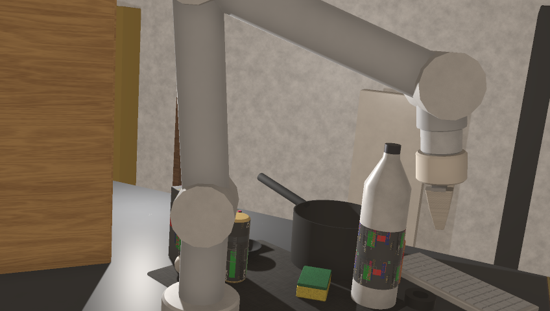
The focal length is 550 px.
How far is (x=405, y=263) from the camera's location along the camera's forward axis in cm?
123.1

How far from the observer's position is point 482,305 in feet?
3.463

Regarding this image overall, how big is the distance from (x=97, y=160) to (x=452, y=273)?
2.588ft

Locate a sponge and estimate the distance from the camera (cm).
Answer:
(314, 283), 105.9 cm

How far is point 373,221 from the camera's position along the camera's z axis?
39.84 inches

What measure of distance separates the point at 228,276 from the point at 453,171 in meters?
0.486

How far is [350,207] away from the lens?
131.5 centimetres

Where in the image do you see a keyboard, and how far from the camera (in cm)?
(459, 286), 113.2 cm

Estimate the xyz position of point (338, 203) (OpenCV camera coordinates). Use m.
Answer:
(0.154, 0.115, 1.322)

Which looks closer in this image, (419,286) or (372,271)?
(372,271)

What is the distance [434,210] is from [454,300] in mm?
284

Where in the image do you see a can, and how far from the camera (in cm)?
(238, 249), 108.1 cm

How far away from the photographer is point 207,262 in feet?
2.989

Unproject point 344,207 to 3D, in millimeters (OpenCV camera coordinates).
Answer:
(166, 126, 1321)

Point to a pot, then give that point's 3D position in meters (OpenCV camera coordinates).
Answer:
(320, 238), at (0.095, 0.173, 1.145)

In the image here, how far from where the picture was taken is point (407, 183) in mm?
1011

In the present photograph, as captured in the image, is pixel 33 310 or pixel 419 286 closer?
pixel 33 310

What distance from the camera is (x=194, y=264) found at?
0.912 m

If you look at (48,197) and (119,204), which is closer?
(48,197)

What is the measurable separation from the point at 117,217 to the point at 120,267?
0.316 m

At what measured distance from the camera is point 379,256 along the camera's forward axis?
1019 millimetres
